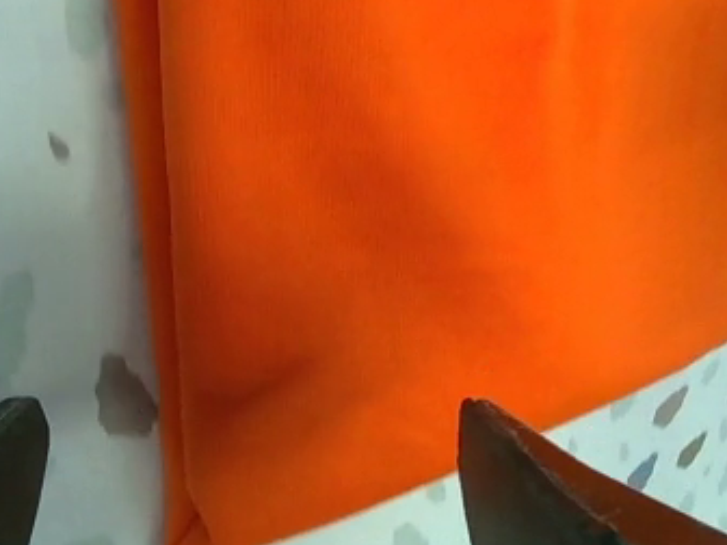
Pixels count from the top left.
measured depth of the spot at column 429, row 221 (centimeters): 17.5
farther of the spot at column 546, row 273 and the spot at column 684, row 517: spot at column 546, row 273
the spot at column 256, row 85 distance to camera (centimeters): 14.7
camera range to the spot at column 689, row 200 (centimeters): 24.8
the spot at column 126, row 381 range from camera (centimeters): 16.7
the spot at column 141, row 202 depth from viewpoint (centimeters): 16.0
